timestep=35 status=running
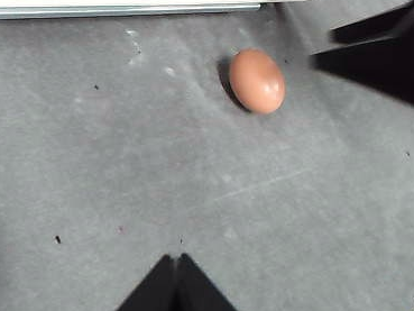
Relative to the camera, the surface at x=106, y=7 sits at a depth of 0.391 metres.
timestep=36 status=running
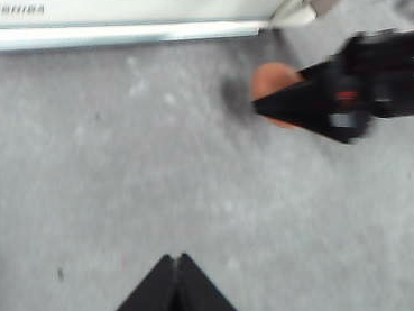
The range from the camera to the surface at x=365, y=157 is 0.538 metres.
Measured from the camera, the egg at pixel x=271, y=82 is 0.453 metres away.
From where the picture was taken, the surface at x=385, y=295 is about 0.456 metres away.
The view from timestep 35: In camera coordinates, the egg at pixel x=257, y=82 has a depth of 0.441 metres.
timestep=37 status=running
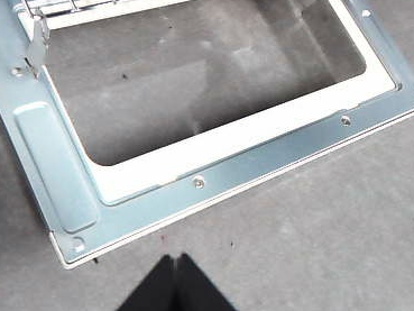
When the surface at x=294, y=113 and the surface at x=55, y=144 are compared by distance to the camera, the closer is the surface at x=55, y=144.
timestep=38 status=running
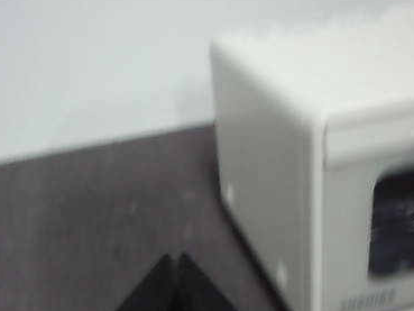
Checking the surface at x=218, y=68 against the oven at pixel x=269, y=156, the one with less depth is the oven at pixel x=269, y=156.
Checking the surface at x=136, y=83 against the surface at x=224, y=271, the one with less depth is the surface at x=224, y=271.
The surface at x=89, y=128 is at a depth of 0.744 metres.
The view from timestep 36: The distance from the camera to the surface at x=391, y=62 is 0.380 metres.
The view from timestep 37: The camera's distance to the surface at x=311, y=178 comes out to 0.376 metres.
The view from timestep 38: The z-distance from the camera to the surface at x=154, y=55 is 0.719 metres.
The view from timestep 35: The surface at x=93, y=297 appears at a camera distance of 0.311 metres.
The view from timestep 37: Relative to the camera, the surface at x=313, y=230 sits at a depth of 0.359 metres.
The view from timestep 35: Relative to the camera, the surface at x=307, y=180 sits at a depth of 0.461 metres.
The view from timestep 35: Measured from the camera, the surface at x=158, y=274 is 0.108 metres away.
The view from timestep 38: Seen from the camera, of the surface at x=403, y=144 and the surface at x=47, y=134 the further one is the surface at x=47, y=134.
